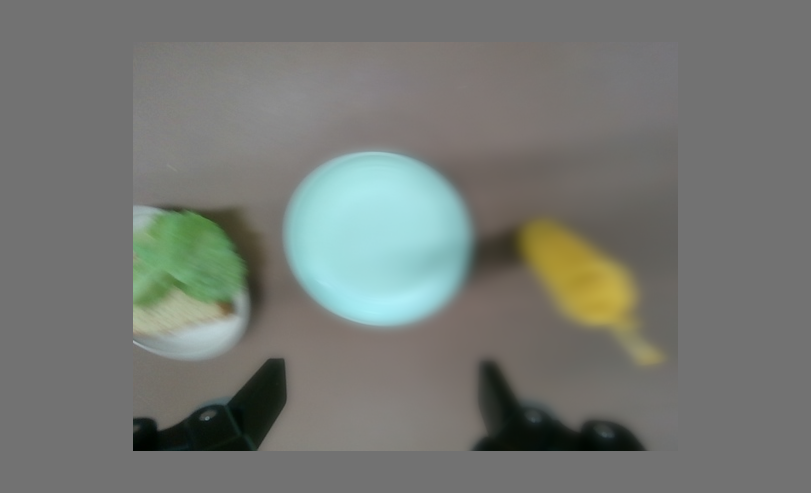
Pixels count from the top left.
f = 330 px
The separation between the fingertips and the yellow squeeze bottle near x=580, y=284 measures 6.1in.
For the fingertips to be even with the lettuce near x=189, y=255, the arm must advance 7.9in.
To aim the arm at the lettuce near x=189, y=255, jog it 8.9in left and 1.1in up.
